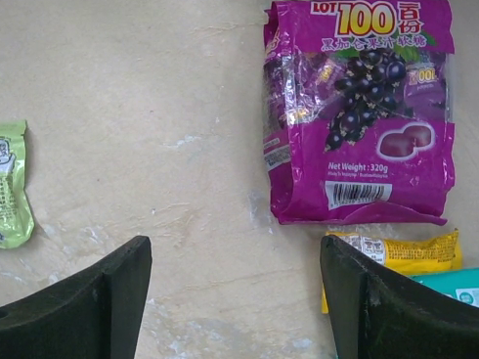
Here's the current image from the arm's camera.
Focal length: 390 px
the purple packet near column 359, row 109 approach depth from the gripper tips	13.3 cm
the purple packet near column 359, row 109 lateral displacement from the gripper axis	8.4 cm right
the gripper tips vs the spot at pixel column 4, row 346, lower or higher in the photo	higher
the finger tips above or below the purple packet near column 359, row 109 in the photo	below
